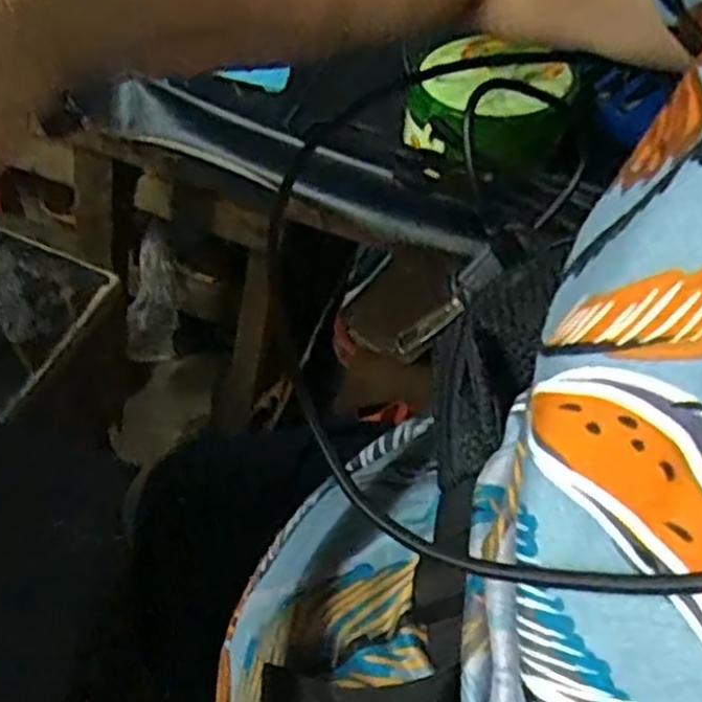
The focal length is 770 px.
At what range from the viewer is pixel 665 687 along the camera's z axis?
0.604 ft

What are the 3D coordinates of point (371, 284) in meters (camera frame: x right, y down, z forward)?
(0.014, -0.066, 0.896)

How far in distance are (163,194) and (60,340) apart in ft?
1.883

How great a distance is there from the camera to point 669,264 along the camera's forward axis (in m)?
0.218

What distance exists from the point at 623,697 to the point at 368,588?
0.114 metres

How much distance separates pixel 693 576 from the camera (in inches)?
7.46

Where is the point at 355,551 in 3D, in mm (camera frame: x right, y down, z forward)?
(0, 79, 295)

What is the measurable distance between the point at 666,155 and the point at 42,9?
0.173 m

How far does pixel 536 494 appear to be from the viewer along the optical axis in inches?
8.95

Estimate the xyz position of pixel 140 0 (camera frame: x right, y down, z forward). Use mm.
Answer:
(-64, -101, 238)

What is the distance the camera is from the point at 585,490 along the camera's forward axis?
0.216 metres

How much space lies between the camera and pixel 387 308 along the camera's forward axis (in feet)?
2.978

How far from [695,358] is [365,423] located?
28.52 inches

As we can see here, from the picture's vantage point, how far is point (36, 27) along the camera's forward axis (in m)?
0.200

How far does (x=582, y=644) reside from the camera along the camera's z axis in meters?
0.199

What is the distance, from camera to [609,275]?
0.761 ft
